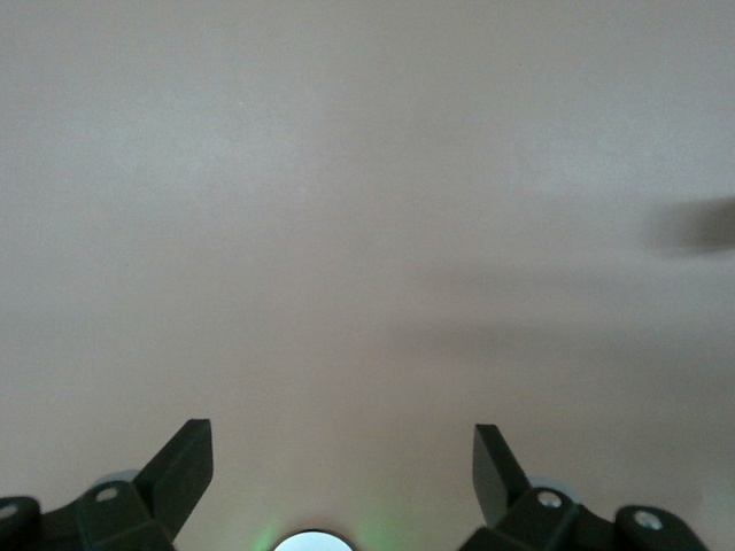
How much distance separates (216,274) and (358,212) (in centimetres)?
21.7

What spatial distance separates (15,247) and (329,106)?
469 mm

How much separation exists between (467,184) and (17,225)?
61.6 centimetres

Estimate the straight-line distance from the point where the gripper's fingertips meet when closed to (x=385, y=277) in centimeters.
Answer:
47.4

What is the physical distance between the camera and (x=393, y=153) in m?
0.603

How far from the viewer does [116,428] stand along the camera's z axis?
654 mm

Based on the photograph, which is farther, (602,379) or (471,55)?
(602,379)

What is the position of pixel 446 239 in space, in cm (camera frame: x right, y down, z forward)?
(10.5, -5.8, 62.7)

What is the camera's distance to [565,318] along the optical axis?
654mm

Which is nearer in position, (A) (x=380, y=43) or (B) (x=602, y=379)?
(A) (x=380, y=43)

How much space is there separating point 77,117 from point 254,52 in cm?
24.8

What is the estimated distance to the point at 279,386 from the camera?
25.74 inches

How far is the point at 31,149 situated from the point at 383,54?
48.0 centimetres

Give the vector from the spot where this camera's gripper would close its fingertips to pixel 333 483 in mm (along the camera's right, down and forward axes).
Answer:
(-48, 252, 521)

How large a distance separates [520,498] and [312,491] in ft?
2.139

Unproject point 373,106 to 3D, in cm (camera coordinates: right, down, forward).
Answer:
(0.4, -23.2, 59.2)

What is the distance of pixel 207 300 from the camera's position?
0.627 metres

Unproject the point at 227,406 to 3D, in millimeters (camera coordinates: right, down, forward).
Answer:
(-212, 187, 656)

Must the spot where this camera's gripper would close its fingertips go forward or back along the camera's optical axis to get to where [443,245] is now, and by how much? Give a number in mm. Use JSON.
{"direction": "forward", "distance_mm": 463}

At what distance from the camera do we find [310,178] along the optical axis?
0.604 meters

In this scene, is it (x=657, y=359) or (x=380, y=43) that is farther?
(x=657, y=359)

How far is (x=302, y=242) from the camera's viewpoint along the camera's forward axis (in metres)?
0.619

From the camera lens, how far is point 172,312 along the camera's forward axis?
0.628m

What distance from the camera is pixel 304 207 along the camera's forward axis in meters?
0.611

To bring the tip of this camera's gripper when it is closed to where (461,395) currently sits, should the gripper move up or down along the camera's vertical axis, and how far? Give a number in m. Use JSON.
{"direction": "down", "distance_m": 0.111}
